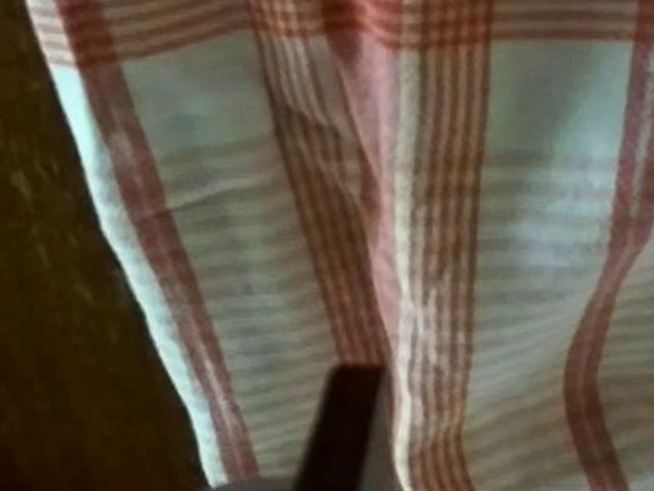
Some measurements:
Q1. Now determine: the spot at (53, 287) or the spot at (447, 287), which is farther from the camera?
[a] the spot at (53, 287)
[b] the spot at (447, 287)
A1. a

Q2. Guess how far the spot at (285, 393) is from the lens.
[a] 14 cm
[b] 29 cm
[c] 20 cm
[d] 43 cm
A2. b

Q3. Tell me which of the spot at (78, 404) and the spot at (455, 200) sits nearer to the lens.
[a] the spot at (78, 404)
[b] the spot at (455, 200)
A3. b

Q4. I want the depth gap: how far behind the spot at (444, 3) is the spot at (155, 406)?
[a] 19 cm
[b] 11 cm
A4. a

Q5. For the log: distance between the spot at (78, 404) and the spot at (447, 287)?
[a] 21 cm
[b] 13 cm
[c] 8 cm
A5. a

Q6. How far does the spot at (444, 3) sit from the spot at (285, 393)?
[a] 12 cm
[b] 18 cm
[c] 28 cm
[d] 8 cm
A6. a

